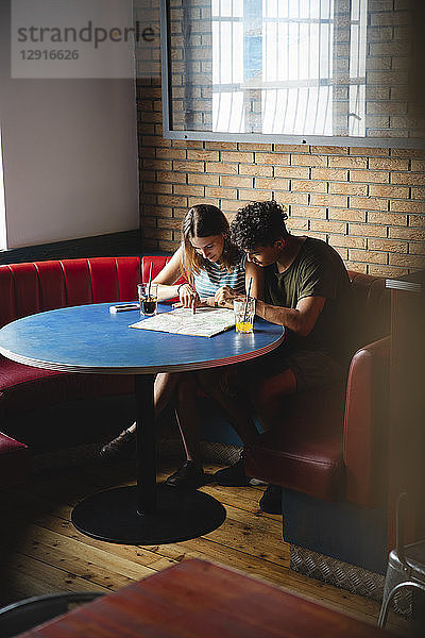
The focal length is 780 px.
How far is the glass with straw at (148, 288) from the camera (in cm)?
291.8
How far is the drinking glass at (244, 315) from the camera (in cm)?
264.5
